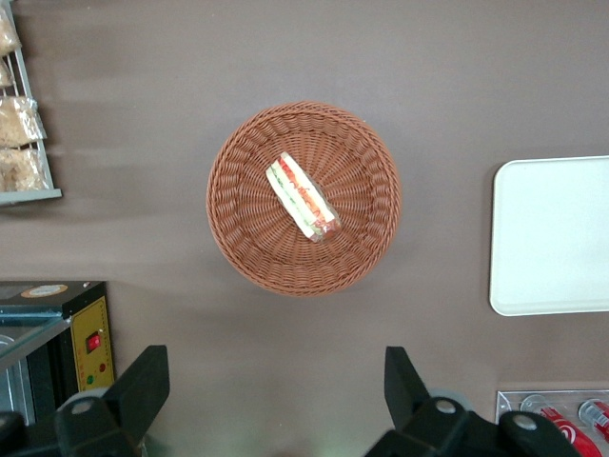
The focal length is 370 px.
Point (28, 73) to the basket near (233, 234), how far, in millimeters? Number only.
412
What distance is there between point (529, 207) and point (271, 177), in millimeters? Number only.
430
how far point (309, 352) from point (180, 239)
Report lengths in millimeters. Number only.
302
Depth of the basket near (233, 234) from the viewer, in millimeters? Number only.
592
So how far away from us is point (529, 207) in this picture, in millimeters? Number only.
612
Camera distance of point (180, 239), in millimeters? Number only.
627
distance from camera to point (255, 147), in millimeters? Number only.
580
